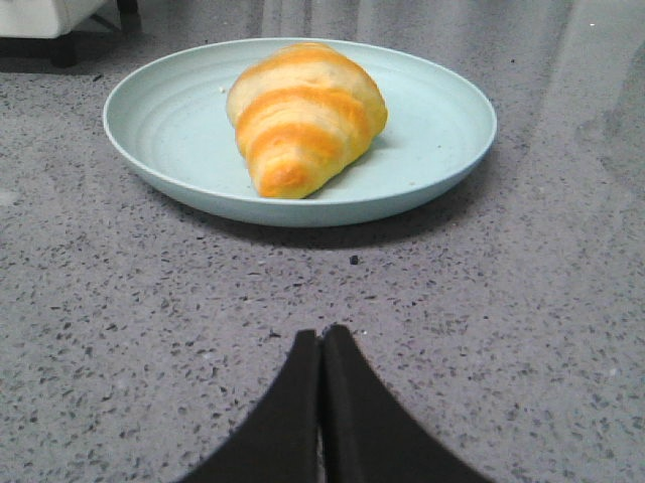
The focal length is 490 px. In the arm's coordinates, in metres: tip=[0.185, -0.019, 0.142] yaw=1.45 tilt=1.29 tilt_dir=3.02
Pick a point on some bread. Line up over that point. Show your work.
Bread: at (303, 116)
Where the gripper would land: (329, 449)
Offset right in the picture ≈ -0.008 m
Offset up in the picture ≈ 0.139 m
Picture right, in the arm's axes = (cos(yaw), sin(yaw)) = (cos(1.45), sin(1.45)) = (0.121, 0.993)
Picture up, in the arm's axes = (-sin(yaw), cos(yaw)) = (-0.993, 0.121)
Move = offset right × picture right + offset up × picture up = -0.008 × (0.121, 0.993) + 0.139 × (-0.993, 0.121) = (-0.139, 0.009) m
New position = tip + move = (0.185, -0.019) + (-0.139, 0.009) = (0.046, -0.010) m
Distance to move = √((-0.139)² + 0.009²) = 0.139 m
Lined up to begin with (within 0.02 m)? 0.139 ≥ 0.02, so no
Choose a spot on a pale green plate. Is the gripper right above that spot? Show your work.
Pale green plate: at (433, 131)
Where the gripper would land: (329, 449)
Offset right in the picture ≈ 0.066 m
Offset up in the picture ≈ 0.188 m
Picture right, in the arm's axes = (cos(yaw), sin(yaw)) = (cos(1.45), sin(1.45)) = (0.121, 0.993)
Picture up, in the arm's axes = (-sin(yaw), cos(yaw)) = (-0.993, 0.121)
Move = offset right × picture right + offset up × picture up = 0.066 × (0.121, 0.993) + 0.188 × (-0.993, 0.121) = (-0.179, 0.088) m
New position = tip + move = (0.185, -0.019) + (-0.179, 0.088) = (0.006, 0.069) m
Distance to move = √((-0.179)² + 0.088²) = 0.199 m
Lined up (within 0.02 m)? 0.199 ≥ 0.02, so no
